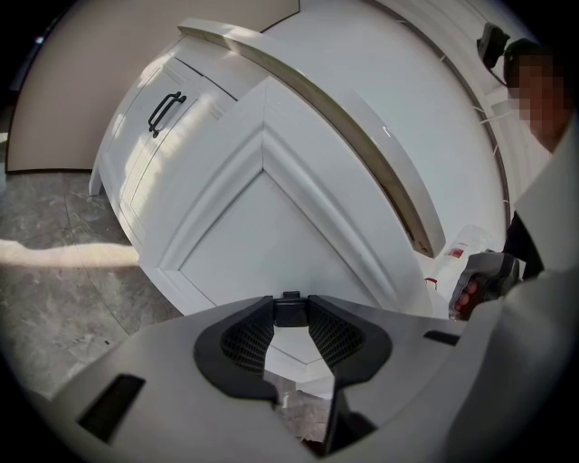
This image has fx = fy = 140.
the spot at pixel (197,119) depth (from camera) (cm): 21.6
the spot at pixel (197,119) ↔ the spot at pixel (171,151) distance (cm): 9.5
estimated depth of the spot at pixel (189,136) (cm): 22.4
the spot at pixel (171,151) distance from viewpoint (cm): 23.0
